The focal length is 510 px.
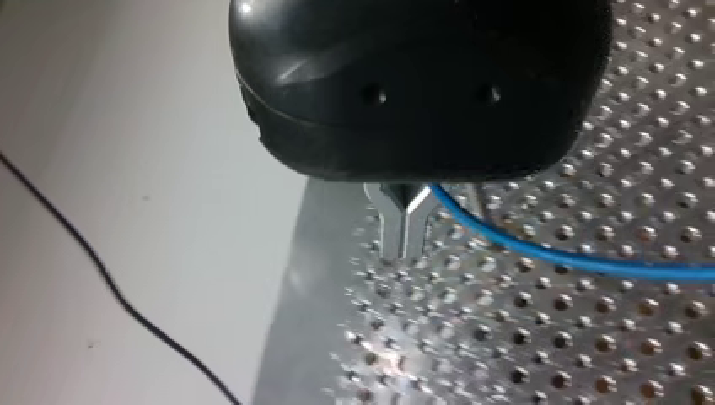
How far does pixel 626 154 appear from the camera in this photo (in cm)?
29.8

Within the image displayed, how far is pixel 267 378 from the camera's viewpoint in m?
0.313

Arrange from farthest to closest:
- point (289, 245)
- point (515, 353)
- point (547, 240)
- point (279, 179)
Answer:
point (279, 179) → point (289, 245) → point (547, 240) → point (515, 353)

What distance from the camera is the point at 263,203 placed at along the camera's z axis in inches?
15.13

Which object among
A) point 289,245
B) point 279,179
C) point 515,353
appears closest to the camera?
point 515,353

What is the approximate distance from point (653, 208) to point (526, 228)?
0.066m

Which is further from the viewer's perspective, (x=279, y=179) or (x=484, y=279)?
(x=279, y=179)

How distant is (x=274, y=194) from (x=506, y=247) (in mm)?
176

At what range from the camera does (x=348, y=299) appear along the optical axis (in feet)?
1.044

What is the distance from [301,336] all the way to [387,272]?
0.218ft

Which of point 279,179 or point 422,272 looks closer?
point 422,272

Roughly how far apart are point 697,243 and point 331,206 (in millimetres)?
213

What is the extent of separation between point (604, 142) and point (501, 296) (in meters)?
0.113

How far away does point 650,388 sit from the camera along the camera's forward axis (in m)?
0.244

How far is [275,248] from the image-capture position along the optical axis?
36.2cm

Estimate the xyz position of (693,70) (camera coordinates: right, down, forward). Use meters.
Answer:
(0.197, -0.085, 0.304)

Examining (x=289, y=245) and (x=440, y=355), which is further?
(x=289, y=245)

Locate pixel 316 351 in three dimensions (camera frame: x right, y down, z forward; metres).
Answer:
(-0.028, 0.084, 0.310)

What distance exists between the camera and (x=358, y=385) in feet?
0.961

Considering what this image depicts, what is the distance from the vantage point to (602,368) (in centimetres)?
25.4

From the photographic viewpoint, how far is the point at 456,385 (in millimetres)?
276

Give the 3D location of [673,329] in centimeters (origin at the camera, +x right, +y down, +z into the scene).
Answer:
(15.3, 5.7, 25.2)

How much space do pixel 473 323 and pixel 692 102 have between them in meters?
0.180
